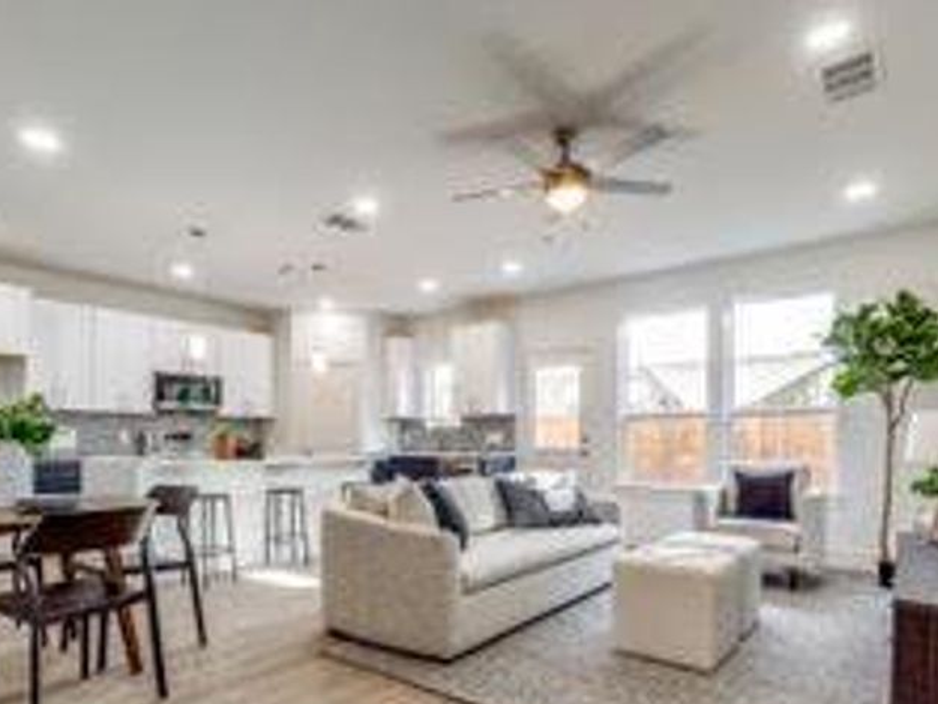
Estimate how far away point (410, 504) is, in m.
3.830
